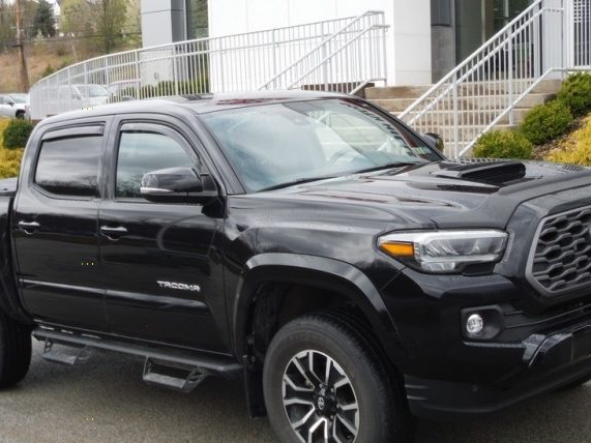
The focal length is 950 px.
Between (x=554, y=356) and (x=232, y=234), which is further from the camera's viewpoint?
(x=232, y=234)

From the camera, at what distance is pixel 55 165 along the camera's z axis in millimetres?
6290

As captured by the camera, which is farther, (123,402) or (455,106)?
(455,106)

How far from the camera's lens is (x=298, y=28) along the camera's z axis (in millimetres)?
20332

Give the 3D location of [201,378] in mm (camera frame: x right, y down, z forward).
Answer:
(-522, 869, 5284)

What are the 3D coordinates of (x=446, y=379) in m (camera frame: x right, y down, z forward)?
(0.66, 0.69, 4.20)

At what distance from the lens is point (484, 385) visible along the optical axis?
4.17m

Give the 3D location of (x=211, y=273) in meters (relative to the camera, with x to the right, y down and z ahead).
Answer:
(-0.44, 0.28, 5.05)

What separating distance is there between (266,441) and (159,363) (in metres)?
0.76

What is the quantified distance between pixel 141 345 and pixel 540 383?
2469mm

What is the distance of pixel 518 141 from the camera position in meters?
11.4

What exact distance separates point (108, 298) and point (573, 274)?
2756 millimetres

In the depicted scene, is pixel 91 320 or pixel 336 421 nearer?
pixel 336 421

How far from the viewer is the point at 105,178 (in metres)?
5.85

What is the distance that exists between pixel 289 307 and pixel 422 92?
1136 cm

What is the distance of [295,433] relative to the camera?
475 centimetres

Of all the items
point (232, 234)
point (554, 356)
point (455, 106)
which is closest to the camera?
point (554, 356)

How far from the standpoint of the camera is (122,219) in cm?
557

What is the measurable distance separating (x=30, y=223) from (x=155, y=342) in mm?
1346

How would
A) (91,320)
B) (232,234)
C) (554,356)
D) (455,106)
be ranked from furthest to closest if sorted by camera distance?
(455,106) → (91,320) → (232,234) → (554,356)

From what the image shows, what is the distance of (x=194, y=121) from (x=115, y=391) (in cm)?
231

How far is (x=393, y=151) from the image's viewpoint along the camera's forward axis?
5.85 meters

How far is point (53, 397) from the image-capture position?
6686 mm
